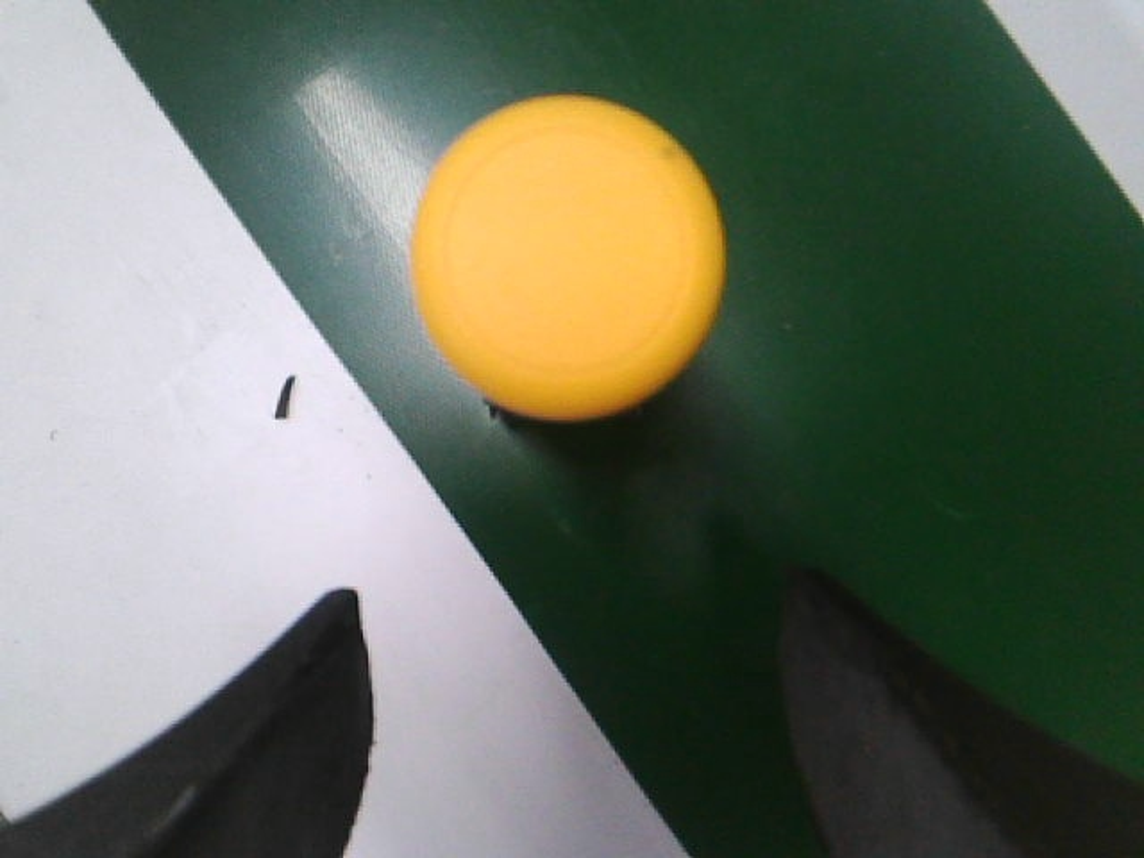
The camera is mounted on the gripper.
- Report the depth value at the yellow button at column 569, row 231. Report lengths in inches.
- The camera is 3.2 in from the yellow button at column 569, row 231.
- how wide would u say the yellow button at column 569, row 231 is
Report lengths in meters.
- Best guess: 0.030 m.
